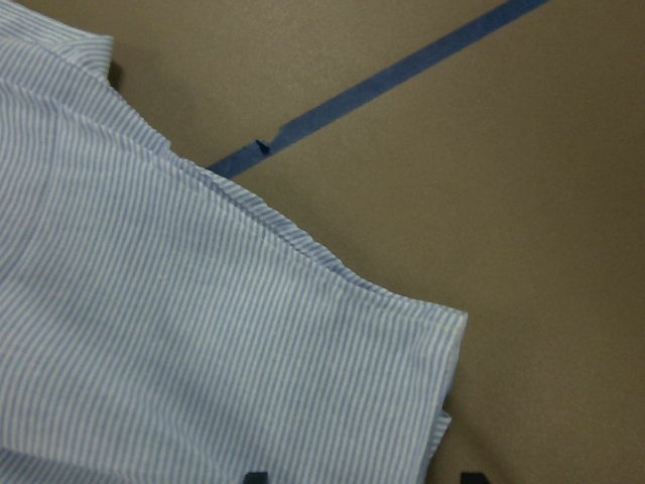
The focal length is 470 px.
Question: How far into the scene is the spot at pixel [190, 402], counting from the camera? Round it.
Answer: Around 16 centimeters.

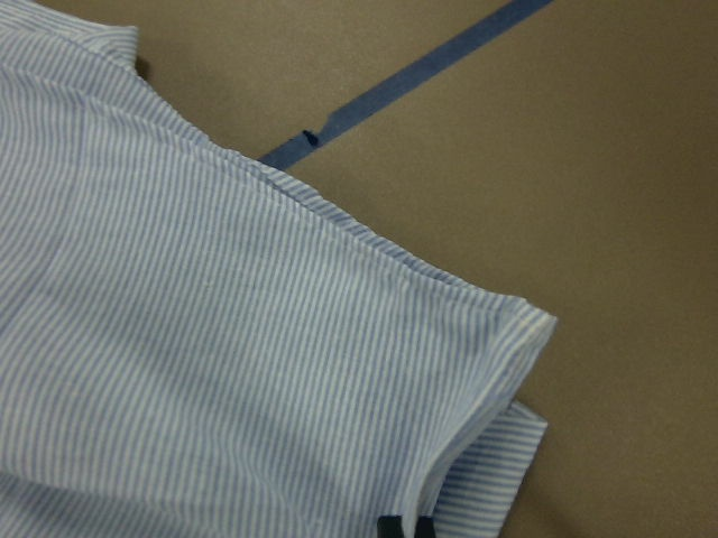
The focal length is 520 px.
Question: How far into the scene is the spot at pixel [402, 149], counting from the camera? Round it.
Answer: Around 20 centimeters.

